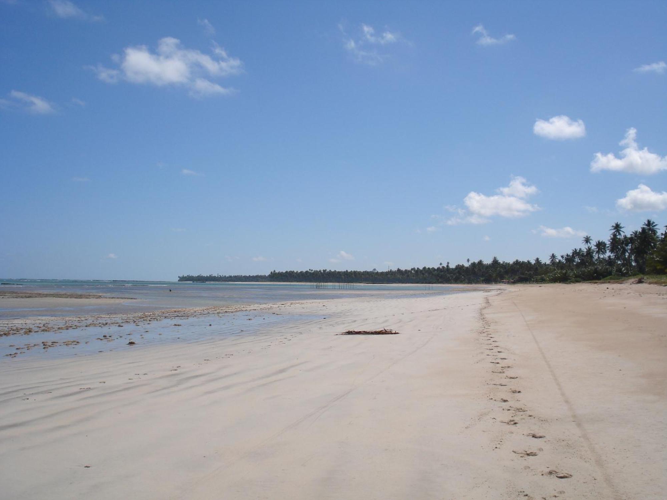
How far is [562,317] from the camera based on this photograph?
17.0 m

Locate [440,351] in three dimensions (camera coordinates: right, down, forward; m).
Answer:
(2.79, 2.65, 10.68)

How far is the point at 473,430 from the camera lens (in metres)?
4.96

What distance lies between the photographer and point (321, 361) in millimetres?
9691

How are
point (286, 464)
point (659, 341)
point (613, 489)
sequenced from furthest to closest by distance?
point (659, 341), point (286, 464), point (613, 489)

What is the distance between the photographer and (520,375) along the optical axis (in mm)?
7627

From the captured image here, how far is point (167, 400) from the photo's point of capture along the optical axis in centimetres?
661

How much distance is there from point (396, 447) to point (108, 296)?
54.4 m

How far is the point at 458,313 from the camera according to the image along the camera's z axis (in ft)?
76.6

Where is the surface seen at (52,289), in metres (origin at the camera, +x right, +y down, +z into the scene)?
(-53.89, 7.61, 78.64)

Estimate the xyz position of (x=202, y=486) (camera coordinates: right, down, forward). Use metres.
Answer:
(-1.21, 2.20, 3.79)

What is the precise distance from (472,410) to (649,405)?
2.29 metres

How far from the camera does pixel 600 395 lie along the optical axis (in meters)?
6.03

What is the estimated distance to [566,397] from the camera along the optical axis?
6069 millimetres

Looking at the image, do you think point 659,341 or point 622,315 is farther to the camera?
point 622,315

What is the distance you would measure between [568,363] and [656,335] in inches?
155

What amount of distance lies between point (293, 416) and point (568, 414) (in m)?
3.65

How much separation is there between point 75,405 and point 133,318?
1843 centimetres

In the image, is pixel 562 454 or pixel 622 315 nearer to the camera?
pixel 562 454

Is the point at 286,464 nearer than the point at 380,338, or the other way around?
the point at 286,464

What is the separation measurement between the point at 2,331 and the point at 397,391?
59.6 ft

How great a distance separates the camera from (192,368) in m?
9.07

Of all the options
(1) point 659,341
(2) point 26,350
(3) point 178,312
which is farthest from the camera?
(3) point 178,312
